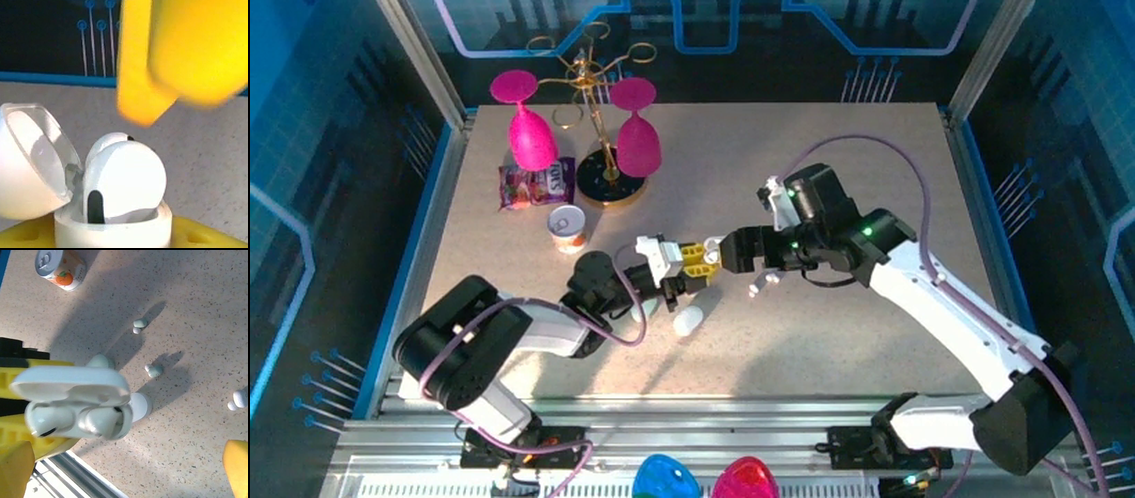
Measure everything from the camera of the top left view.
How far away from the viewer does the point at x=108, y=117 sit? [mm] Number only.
592

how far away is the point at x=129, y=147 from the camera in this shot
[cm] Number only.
7.7

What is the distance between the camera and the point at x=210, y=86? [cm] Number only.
7.5

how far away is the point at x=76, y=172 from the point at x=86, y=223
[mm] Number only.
12

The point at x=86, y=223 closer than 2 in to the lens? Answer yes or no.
no

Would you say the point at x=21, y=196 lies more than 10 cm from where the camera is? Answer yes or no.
no

